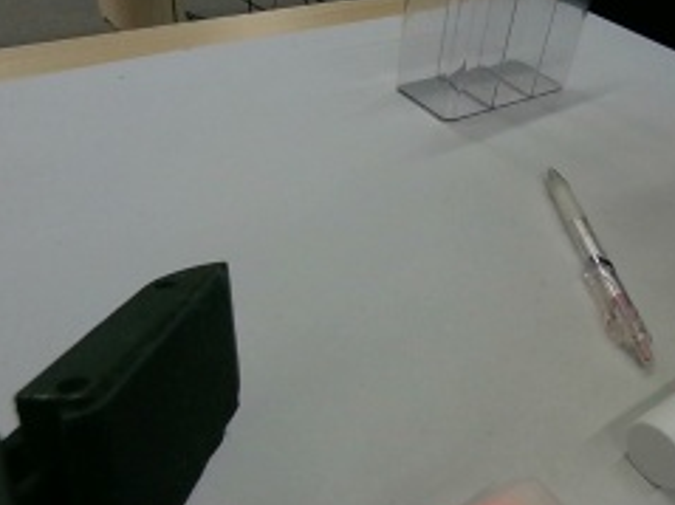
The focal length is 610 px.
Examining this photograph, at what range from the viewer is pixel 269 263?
29.1cm

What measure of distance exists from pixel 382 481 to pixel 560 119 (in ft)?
1.009

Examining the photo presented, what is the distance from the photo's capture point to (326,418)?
22.8cm

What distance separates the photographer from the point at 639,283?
0.952ft

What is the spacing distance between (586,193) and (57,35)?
81.35 inches

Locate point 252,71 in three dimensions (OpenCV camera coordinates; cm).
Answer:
(-5.7, -12.7, 44.2)

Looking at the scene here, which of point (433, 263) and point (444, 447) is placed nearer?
point (444, 447)

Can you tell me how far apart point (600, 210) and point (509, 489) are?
0.196 meters

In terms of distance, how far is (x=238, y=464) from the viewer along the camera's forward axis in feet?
0.702

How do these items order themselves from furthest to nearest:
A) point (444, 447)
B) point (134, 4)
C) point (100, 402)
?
point (134, 4) → point (444, 447) → point (100, 402)

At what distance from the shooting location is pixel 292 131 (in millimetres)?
382

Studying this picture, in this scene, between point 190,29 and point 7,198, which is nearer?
point 7,198

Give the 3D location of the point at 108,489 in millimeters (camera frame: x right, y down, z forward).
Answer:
(-23, 25, 68)

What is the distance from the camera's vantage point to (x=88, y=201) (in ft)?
1.050

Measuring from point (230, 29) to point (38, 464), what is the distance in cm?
53.1

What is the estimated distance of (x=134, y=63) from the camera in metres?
0.439

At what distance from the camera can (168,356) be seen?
0.078 metres

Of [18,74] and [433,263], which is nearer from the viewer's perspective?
[433,263]

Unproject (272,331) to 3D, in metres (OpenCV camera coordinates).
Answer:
(-0.025, 0.032, 0.259)

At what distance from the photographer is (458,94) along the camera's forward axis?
41.2 centimetres

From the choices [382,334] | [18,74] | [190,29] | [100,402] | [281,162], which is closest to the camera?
[100,402]

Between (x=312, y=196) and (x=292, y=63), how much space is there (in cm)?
16.6

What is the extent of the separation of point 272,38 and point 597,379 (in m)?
0.366
